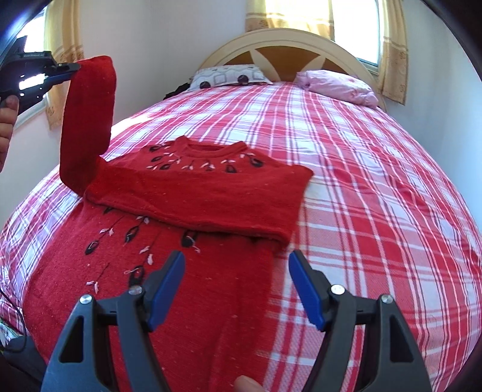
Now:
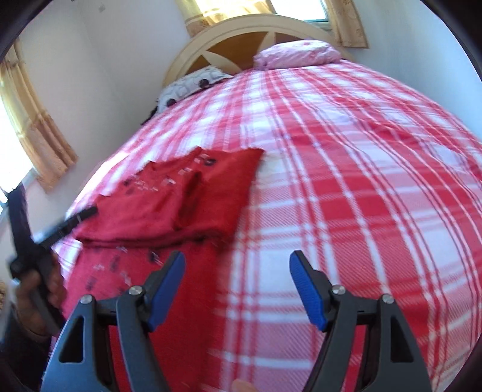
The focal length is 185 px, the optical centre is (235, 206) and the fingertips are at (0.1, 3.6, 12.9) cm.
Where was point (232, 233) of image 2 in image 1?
[288, 242]
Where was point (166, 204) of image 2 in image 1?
[210, 190]
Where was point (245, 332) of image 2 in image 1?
[293, 334]
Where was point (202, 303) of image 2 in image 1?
[255, 303]
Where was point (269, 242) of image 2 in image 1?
[318, 258]
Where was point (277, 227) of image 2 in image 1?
[324, 248]
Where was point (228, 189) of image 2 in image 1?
[287, 200]
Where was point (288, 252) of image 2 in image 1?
[333, 270]
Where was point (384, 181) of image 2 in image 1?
[401, 235]
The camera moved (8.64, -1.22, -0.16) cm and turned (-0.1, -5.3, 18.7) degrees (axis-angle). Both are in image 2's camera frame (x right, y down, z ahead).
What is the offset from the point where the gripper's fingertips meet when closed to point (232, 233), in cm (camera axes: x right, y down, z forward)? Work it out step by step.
Match in image 1: (288, 242)
Lens distortion: small
With the camera's turn undone = (288, 242) rotated by (0.1, 5.3, -18.7) degrees = (316, 221)
Shift in x = 316 - 232 = 84 px
Pixels from centre = 316 - 235 = 81 px
Depth = (focal length · move right - pixels from centre · move ahead) / shift = (185 · 8.64 - 81 · (-0.16)) / 84 = (1598.4 - (-12.96)) / 84 = 1611.36 / 84 = 19.2 cm
Right of the camera = (x - centre x) · depth / focal length = (232 - 235) · 19.2 / 185 = -0.3 cm
Down from the camera = (y - centre y) · depth / focal length = (233 - 206) · 19.2 / 185 = 2.8 cm
From the fingertips = (right, down, depth) - fingertips = (-0.3, 2.8, 19.2) - (0.1, 3.6, 12.9) = (-0.4, -0.8, 6.3) cm
Would the fingertips close on that exact spot? no
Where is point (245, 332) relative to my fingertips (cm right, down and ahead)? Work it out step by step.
Match in image 1: (293, 334)
Lens distortion: too large to triangulate
Depth by eye ≈ 12.0 cm
Right of the camera ≈ 0.8 cm
Down from the camera ≈ 9.9 cm
From the fingertips = (right, down, depth) - fingertips = (0.8, 9.9, 12.0) - (0.1, 3.6, 12.9) = (0.7, 6.3, -0.9) cm
Would the fingertips close on that exact spot? no
